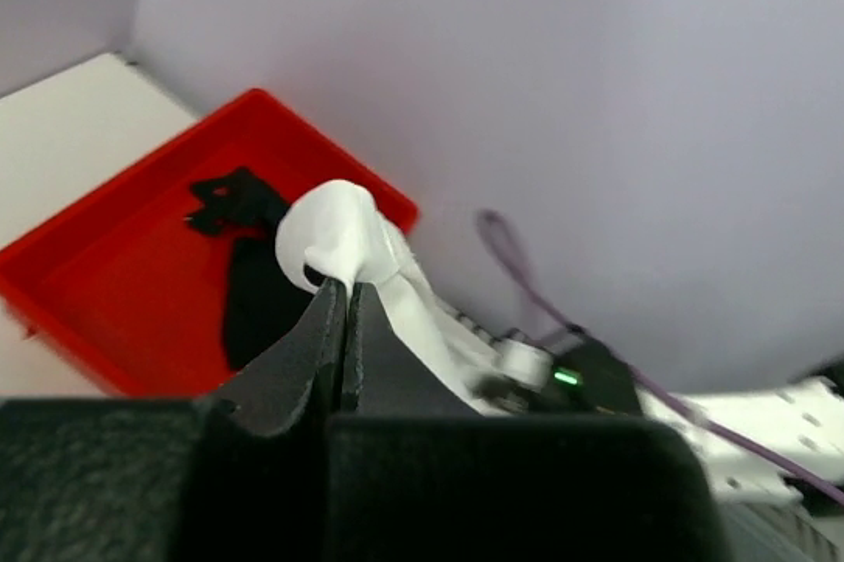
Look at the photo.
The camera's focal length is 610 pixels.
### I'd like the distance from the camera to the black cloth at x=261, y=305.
689 millimeters.

